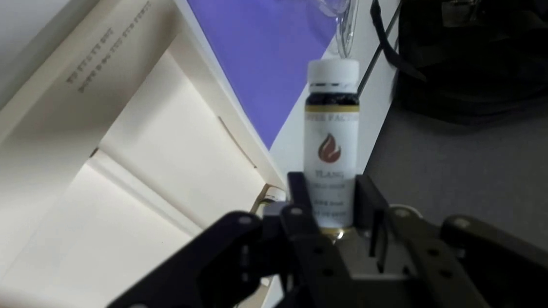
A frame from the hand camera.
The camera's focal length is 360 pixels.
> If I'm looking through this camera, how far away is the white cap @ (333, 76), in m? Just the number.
0.152
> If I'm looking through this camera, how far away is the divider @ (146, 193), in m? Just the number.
0.237
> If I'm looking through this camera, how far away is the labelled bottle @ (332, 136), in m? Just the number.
0.154
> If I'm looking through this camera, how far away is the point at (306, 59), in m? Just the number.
0.412
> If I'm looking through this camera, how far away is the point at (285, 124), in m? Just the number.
0.393
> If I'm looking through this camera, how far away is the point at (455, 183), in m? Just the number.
0.671
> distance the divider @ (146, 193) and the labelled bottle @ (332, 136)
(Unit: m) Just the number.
0.142
